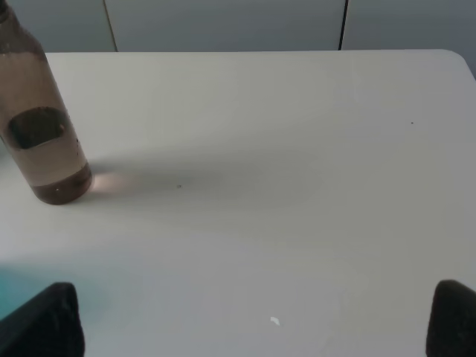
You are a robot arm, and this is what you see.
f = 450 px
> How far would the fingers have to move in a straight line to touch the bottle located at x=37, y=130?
Roughly 35.3 centimetres
